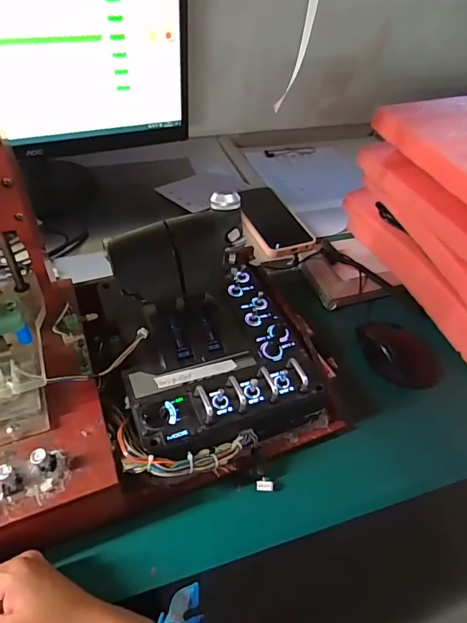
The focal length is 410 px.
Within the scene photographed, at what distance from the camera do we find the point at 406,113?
520 mm

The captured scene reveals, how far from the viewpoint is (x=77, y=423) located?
0.35 meters

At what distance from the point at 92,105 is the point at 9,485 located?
55.2 centimetres

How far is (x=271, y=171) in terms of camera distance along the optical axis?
0.83 metres

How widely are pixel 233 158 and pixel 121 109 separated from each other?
251 mm

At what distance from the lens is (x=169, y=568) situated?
35.2 cm

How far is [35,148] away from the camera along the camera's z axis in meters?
0.63

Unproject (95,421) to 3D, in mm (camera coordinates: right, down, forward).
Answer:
(-116, 93, 349)

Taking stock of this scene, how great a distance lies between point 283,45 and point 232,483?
0.81 metres

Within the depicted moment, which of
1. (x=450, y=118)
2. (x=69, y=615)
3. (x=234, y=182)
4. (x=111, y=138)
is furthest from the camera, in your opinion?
(x=234, y=182)

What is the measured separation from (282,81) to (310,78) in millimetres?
72

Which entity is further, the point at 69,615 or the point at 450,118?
the point at 450,118

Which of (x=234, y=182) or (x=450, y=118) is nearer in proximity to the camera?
(x=450, y=118)

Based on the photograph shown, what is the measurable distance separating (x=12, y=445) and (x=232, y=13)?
804 millimetres

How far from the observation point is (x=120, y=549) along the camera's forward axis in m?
0.35

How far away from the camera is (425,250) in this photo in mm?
522

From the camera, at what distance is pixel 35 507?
0.30 metres

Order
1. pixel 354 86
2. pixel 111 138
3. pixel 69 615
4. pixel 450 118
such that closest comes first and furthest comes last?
pixel 69 615
pixel 450 118
pixel 111 138
pixel 354 86

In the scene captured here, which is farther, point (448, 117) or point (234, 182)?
point (234, 182)

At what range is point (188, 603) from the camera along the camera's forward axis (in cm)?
33.4

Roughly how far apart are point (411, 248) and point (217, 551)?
1.414 ft

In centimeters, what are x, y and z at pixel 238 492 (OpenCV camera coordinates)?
(0.5, 17.3, 39.5)

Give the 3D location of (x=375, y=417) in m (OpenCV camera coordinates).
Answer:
(0.171, 0.126, 0.495)
